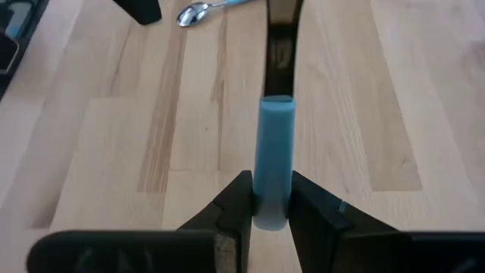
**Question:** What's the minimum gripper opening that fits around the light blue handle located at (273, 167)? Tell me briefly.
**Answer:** To fit around the light blue handle located at (273, 167), the fingers should spread 1 centimeter.

